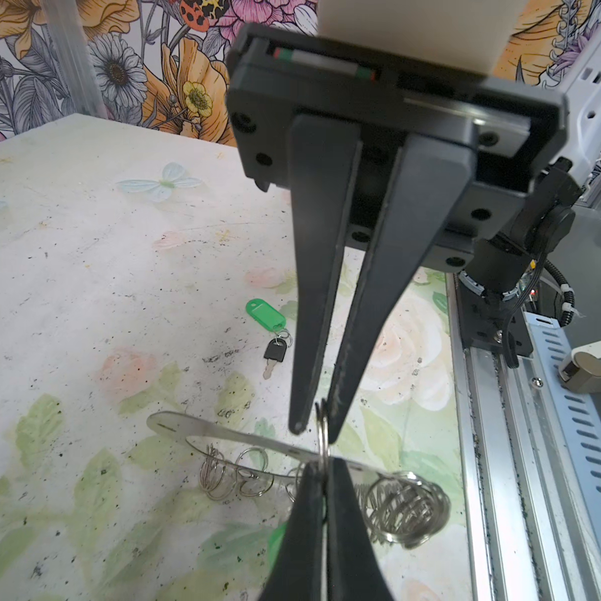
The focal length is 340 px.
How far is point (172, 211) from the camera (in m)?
0.463
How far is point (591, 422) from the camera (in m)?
0.303
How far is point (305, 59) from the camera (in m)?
0.096
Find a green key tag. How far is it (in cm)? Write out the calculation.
Pixel: (259, 309)
Opposite edges: (248, 301), (283, 329)
Apparent size = √((283 − 248)² + (329 − 301)²) = 45 px
Real size ≈ 4.9 cm
Depth = focal length × real size ÷ apparent size = 340 × 4.9 ÷ 45 = 37.0 cm
